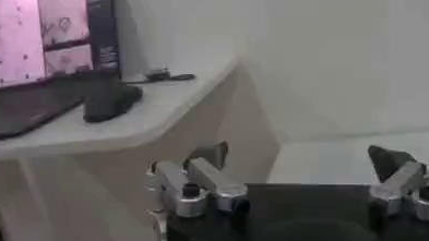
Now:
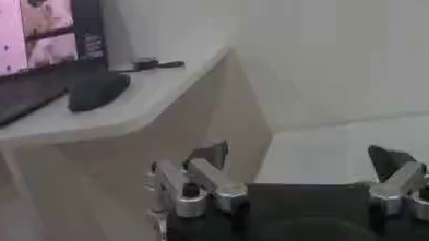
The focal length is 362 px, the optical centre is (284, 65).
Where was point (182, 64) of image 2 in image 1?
[193, 77]
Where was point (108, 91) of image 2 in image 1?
[121, 102]
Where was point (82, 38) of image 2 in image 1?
[97, 49]
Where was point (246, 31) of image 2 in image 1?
[255, 44]
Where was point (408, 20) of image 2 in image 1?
[415, 36]
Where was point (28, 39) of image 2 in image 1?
[47, 49]
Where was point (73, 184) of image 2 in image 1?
[85, 191]
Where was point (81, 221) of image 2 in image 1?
[91, 227]
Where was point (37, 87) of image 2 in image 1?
[54, 97]
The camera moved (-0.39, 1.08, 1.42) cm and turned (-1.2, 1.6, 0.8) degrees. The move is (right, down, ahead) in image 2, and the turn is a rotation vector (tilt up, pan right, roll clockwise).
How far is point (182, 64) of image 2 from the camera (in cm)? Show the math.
Match in image 1: (193, 77)
Lens distortion: small
With the camera's turn undone = (193, 77) rotated by (1.2, -1.6, -0.8) degrees = (182, 71)
Disparity in y = 71 - 64 = 7 px, too small to triangulate
Depth by eye ≈ 61.1 cm
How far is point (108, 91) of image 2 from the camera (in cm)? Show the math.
Match in image 1: (121, 102)
Lens distortion: small
With the camera's turn undone = (121, 102) rotated by (1.2, -1.6, -0.8) degrees = (110, 97)
Disparity in y = 97 - 91 = 6 px, too small to triangulate
Depth by eye ≈ 49.8 cm
